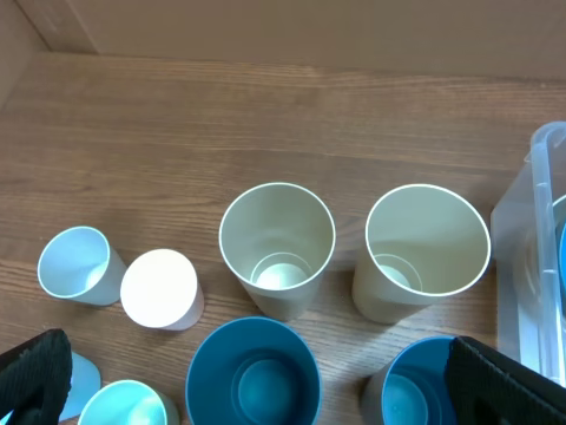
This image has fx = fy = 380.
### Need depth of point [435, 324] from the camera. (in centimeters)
It's about 42.5 centimeters away.

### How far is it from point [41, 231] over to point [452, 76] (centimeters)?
Estimated: 62.3 centimeters.

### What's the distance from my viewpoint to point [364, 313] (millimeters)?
418 millimeters, roughly.

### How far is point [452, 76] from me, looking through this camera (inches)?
I'd say 22.9 inches.

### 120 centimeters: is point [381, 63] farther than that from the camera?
no

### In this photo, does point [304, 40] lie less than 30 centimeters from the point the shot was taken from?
no

